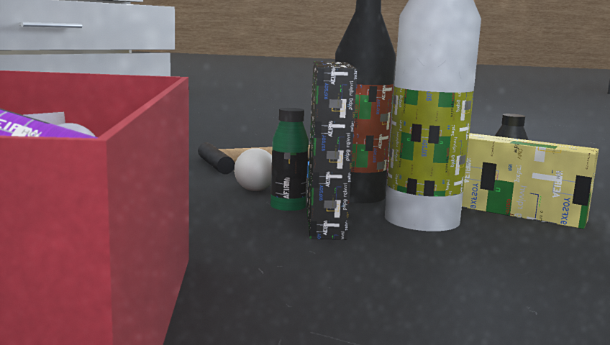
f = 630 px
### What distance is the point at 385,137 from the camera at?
approx. 0.792 m

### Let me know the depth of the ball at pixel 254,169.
approx. 0.801 m

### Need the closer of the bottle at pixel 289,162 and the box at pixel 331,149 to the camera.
the box

